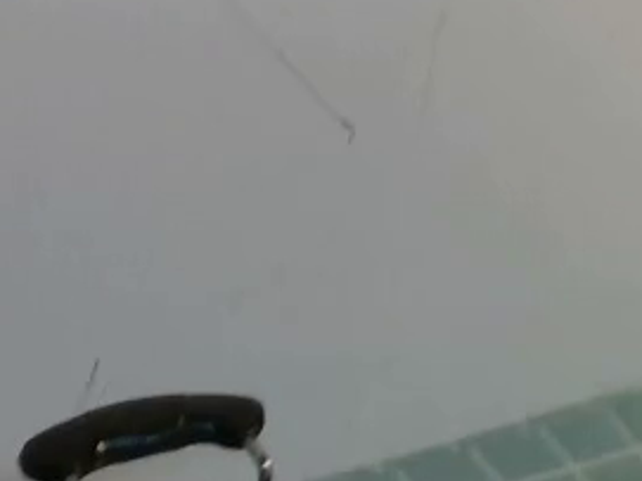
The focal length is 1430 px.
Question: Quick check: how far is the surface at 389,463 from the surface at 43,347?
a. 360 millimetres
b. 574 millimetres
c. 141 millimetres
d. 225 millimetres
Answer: d. 225 millimetres

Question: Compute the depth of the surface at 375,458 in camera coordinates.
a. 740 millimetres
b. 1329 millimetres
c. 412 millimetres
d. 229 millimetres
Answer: a. 740 millimetres

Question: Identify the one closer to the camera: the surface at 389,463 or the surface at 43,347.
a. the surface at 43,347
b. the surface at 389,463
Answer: a. the surface at 43,347

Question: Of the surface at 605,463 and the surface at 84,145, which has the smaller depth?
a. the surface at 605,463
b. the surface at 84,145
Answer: b. the surface at 84,145

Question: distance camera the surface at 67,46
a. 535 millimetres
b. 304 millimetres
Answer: a. 535 millimetres

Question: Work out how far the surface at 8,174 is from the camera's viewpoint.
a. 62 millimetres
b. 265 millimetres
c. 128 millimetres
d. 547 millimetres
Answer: d. 547 millimetres

